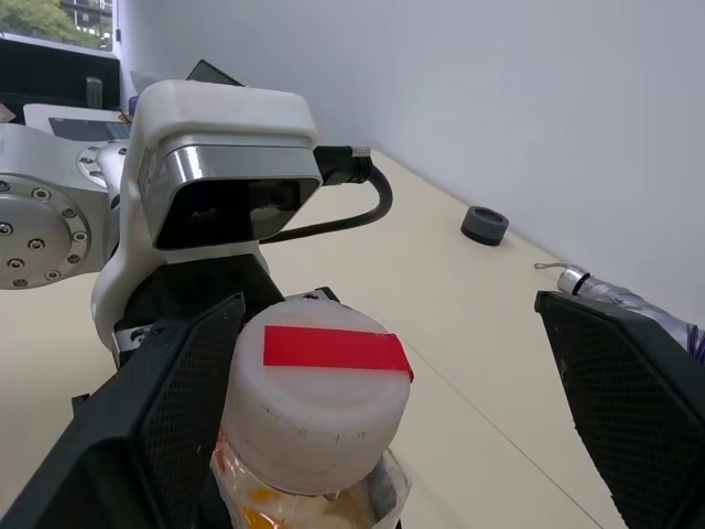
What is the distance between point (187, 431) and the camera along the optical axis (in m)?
0.069

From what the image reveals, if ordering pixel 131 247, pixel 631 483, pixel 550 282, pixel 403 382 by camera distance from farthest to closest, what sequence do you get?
pixel 550 282 → pixel 131 247 → pixel 403 382 → pixel 631 483

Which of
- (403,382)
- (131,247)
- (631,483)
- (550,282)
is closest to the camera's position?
(631,483)

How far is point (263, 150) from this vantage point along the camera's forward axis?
11.5 centimetres

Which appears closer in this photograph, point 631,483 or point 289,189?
point 631,483

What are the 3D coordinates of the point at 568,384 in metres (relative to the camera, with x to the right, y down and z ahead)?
(0.046, 0.025, 0.089)

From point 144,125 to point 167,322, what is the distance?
0.191 ft

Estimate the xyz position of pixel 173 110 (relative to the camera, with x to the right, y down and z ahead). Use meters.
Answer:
(-0.042, -0.038, 0.106)

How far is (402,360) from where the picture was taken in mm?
106

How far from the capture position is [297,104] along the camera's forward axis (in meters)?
0.125

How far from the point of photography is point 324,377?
0.315 ft

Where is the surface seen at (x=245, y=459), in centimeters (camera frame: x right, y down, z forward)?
(-2.3, 4.3, 9.6)

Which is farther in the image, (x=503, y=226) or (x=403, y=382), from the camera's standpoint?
(x=503, y=226)

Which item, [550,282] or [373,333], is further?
[550,282]

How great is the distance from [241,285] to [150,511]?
103 mm

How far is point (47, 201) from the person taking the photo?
0.570 feet

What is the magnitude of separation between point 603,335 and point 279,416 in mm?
63

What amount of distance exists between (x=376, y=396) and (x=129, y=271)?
107 millimetres

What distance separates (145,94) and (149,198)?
1.10 inches

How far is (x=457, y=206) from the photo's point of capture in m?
0.783

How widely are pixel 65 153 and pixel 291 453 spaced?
174 millimetres

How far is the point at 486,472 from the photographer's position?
301 mm

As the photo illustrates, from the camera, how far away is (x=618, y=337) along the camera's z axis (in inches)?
2.86
